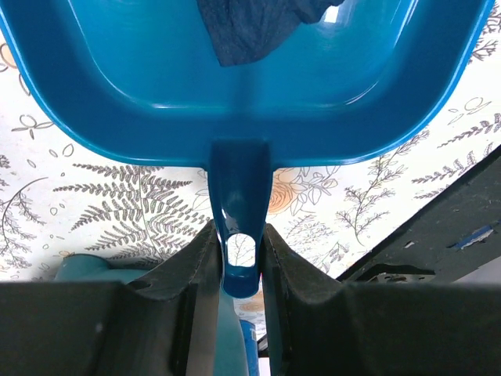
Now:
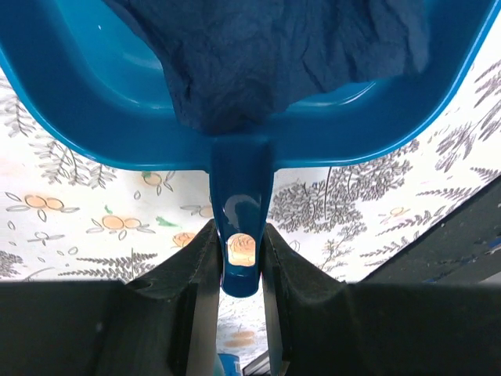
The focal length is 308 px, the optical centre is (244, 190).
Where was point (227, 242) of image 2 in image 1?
moved
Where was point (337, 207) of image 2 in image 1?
hidden
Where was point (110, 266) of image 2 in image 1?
[114, 180]
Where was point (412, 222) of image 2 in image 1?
[488, 127]
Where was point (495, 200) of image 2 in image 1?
out of view
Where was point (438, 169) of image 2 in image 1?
out of view
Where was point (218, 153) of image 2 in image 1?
moved
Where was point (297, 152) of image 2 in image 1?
moved
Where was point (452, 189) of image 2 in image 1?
out of view
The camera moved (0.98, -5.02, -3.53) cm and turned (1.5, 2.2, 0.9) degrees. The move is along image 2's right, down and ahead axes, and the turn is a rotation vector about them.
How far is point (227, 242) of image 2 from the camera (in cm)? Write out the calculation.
In image 1: it moved, so can't triangulate
Depth by eye ≈ 11.3 cm
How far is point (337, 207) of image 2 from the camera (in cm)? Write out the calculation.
In image 1: hidden, so can't triangulate
Depth by eye ≈ 17.2 cm
